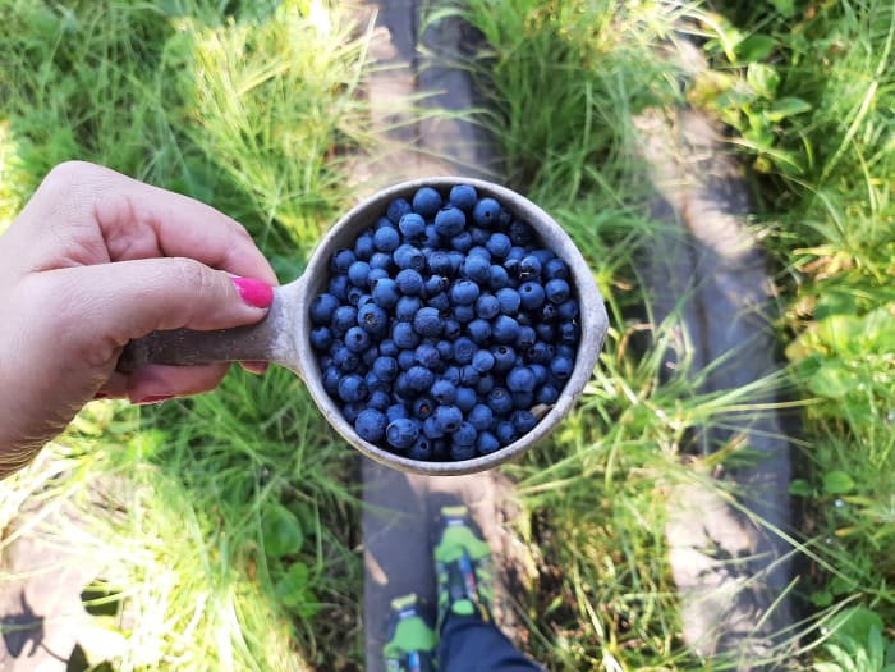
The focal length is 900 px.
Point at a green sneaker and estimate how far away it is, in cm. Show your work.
Pixel: (462, 567)
Endpoints: (455, 506), (467, 615)
Span in the image = √((467 − 455)² + (615 − 506)²) = 110 px
Physical span ≈ 16.3 cm
Depth = focal length × physical span ÷ span in the image = 900 × 16.3 ÷ 110 = 133.4 cm
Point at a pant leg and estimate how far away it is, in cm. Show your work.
Pixel: (478, 648)
Endpoints: (441, 638), (542, 668)
Span in the image = √((542 − 441)² + (668 − 638)²) = 105 px
Physical span ≈ 15.2 cm
Depth = focal length × physical span ÷ span in the image = 900 × 15.2 ÷ 105 = 130.3 cm
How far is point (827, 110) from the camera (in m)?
1.366
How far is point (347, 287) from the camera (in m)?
0.982
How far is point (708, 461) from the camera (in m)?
1.328
